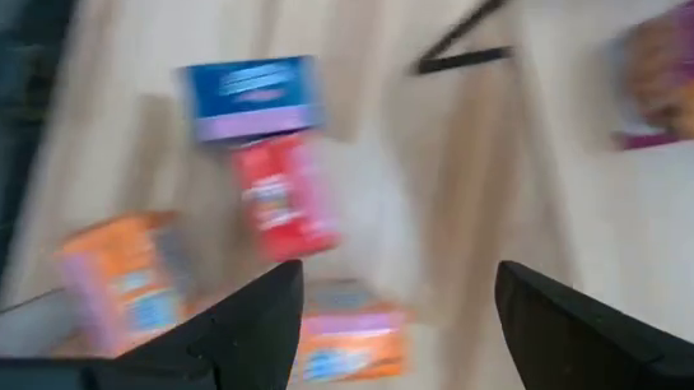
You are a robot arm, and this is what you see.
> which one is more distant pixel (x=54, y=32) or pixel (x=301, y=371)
pixel (x=54, y=32)
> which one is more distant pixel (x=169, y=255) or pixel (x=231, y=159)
pixel (x=231, y=159)
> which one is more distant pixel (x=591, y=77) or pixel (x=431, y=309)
pixel (x=431, y=309)
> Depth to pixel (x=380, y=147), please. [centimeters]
37.2 centimetres
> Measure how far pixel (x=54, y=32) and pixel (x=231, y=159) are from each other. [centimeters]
15.5 centimetres
